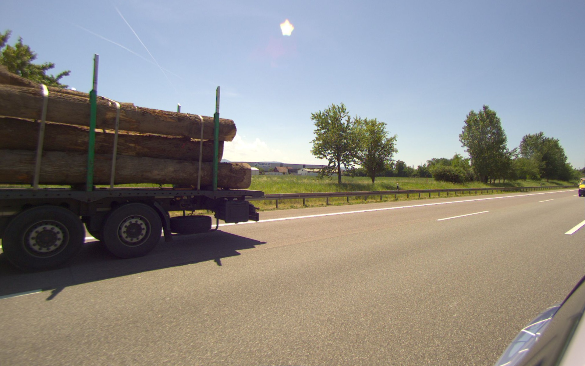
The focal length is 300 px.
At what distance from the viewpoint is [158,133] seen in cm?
650

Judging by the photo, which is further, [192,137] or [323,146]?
[323,146]

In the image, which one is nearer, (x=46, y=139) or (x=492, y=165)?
(x=46, y=139)

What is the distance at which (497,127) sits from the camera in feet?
166

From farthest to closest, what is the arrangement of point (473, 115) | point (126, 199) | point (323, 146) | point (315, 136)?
point (473, 115) > point (323, 146) > point (315, 136) > point (126, 199)

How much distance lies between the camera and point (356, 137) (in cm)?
2763

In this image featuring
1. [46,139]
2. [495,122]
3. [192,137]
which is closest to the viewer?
[46,139]

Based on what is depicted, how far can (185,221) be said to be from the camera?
6.39 meters

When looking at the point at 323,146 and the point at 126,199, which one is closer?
the point at 126,199

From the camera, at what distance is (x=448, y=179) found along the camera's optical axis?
43810mm

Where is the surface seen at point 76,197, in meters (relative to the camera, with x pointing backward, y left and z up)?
(-5.59, 3.93, -0.32)

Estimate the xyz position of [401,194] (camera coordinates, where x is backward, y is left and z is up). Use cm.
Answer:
(-2776, -1038, -134)

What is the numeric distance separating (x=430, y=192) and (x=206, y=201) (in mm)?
28816

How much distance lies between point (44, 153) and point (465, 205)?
19093 mm

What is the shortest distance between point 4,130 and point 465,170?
48.1 m

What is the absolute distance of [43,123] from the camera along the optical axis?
511cm

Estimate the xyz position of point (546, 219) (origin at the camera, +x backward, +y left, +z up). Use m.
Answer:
(-11.61, -9.90, -1.48)

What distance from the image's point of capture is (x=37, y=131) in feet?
16.5

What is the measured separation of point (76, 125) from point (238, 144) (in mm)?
3396

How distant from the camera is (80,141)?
215 inches

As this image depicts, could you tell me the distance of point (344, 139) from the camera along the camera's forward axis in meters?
25.5

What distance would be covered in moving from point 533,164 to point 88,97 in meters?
95.4

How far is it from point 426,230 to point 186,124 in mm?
7228
